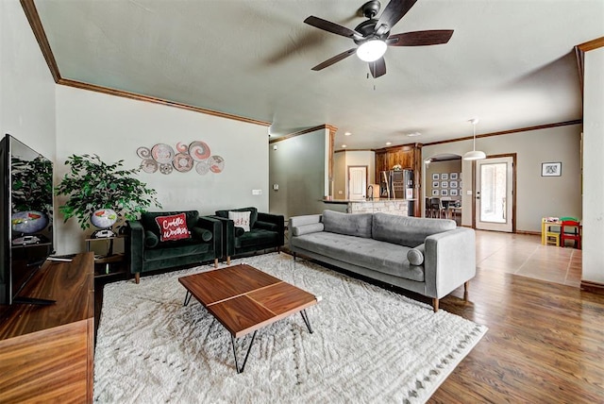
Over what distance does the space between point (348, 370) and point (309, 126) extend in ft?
16.6

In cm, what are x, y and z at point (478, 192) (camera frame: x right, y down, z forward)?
(486, -27, 702)

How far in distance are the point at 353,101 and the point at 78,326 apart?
4262 mm

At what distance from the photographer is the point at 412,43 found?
214cm

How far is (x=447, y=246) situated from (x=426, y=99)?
9.38ft

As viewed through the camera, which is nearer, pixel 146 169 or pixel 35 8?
pixel 35 8

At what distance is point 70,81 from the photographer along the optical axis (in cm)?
344

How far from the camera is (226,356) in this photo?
5.57ft

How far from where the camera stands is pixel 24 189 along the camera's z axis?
1.35 metres

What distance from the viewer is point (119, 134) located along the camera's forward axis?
12.6ft

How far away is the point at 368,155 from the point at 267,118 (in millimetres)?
4927

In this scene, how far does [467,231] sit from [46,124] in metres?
4.84

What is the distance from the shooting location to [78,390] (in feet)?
3.38

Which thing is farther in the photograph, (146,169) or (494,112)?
(494,112)

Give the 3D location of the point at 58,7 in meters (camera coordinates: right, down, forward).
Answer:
(-2.00, -1.60, 2.10)

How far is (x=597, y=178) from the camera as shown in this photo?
2.70 metres

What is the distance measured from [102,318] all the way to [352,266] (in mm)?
2461

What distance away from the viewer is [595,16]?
7.27ft

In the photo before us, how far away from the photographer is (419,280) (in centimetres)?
236

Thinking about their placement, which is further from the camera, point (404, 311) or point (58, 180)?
point (58, 180)

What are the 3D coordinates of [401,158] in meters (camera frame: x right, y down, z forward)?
(3.23, -1.42, 8.30)

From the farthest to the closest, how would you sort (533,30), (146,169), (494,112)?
(494,112) > (146,169) > (533,30)

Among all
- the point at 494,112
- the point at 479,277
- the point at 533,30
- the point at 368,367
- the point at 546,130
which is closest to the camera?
the point at 368,367
